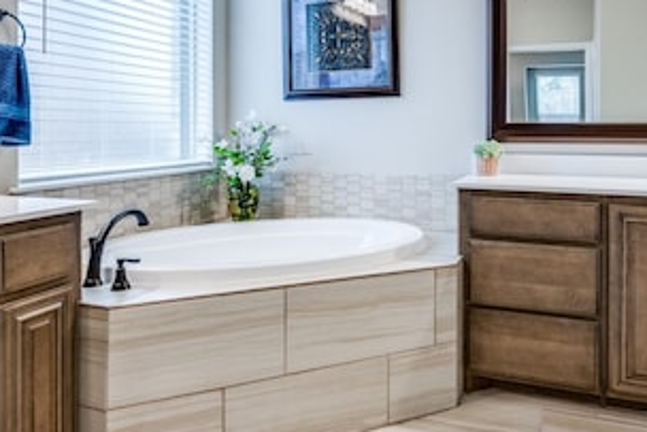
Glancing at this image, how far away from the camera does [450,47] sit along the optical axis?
9.50ft

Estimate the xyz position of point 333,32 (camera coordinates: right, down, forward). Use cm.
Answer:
(6, -99, 313)

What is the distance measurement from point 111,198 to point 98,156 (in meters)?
0.20

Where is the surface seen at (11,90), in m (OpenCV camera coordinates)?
(-1.05, -0.44, 2.14)

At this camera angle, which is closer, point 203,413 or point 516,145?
point 203,413

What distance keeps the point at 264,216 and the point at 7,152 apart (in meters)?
1.42

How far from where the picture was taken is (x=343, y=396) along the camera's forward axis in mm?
2262

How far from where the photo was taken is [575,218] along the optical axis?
7.50 ft

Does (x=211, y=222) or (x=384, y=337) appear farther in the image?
(x=211, y=222)

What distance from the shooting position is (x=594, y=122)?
2.62 meters

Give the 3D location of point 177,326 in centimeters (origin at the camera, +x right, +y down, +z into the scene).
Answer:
(-44, 33, 199)

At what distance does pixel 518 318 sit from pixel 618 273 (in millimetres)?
433

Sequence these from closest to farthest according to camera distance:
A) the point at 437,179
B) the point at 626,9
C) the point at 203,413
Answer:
the point at 203,413
the point at 626,9
the point at 437,179

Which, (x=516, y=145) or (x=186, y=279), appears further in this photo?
(x=516, y=145)

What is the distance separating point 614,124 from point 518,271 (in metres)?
0.84

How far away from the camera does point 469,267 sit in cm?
252

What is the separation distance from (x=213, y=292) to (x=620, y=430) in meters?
1.54

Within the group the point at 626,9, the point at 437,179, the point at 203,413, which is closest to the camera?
the point at 203,413

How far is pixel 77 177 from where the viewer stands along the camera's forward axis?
8.45 ft

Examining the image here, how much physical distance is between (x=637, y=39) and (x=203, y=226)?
2.20m

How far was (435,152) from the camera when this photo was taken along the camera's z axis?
3.01m

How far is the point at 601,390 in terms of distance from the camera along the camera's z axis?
7.71 feet

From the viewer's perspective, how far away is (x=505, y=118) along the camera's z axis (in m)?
2.78
